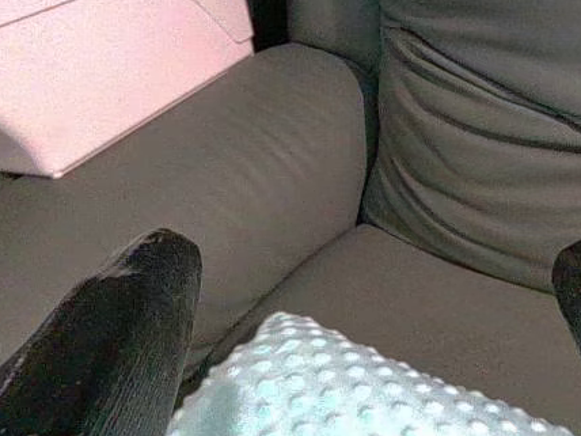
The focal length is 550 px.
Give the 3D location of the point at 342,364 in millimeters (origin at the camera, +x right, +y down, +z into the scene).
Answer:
(36, 98, 371)

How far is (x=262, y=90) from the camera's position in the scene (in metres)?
0.628

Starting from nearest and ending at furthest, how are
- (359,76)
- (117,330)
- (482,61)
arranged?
1. (117,330)
2. (482,61)
3. (359,76)

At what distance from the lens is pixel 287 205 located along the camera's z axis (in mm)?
575

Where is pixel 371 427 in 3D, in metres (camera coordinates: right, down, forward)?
(0.047, 0.121, 0.319)

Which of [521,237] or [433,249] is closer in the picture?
[521,237]

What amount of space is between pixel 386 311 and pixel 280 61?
0.332 meters

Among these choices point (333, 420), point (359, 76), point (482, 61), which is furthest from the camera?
point (359, 76)

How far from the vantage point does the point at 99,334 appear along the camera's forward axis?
0.225 feet

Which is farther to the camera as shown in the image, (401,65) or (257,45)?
(257,45)

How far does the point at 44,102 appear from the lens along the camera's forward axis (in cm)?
51.2

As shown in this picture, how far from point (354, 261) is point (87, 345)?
533 mm

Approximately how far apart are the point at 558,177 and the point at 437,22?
178mm

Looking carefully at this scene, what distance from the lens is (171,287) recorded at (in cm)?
8.7

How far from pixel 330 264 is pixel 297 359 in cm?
22.5

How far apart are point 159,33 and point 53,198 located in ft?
0.674

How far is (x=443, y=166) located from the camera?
0.527 m

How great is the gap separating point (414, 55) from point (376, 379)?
1.073 ft

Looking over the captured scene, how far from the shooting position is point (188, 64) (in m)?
0.635

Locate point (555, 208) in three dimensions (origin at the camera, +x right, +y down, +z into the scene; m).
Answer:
(0.234, -0.008, 0.470)

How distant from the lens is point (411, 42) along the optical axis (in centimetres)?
53.6

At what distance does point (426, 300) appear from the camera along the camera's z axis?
52.4 cm

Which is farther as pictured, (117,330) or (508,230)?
(508,230)
